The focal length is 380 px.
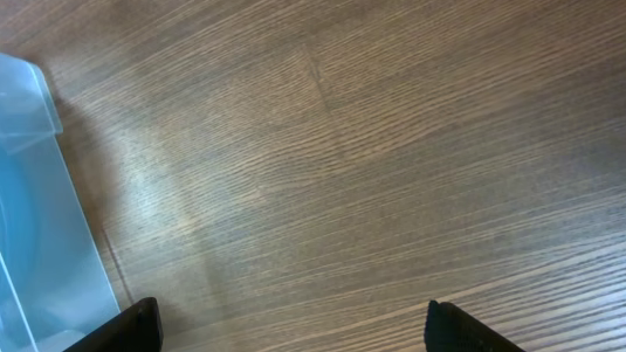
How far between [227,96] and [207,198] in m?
0.09

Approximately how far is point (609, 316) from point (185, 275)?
32.9 centimetres

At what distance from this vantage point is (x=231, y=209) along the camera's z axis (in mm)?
317

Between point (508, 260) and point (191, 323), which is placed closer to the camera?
point (508, 260)

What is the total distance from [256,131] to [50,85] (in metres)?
0.20

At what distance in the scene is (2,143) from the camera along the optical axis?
274mm

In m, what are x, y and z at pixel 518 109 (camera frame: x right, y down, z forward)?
(0.145, -0.047, 0.271)

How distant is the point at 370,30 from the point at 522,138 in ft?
0.44

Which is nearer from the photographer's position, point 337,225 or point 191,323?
point 337,225

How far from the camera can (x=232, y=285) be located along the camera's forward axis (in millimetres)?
324

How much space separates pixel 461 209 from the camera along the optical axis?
0.933ft

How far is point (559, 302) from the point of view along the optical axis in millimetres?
279

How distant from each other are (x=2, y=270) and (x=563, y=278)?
1.251 ft

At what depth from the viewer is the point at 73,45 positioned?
32.7 cm

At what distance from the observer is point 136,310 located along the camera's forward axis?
81mm

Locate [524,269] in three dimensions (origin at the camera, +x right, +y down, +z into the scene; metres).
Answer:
(0.155, 0.069, 0.281)

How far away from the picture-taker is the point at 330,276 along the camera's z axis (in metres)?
0.31

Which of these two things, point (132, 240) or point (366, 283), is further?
point (132, 240)

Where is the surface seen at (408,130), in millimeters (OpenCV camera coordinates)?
(71, -34, 285)

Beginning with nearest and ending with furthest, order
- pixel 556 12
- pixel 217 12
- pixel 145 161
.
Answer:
pixel 556 12 < pixel 217 12 < pixel 145 161

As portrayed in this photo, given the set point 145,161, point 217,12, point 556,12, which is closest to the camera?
point 556,12

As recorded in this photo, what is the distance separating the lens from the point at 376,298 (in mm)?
303

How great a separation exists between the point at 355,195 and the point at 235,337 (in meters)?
0.16
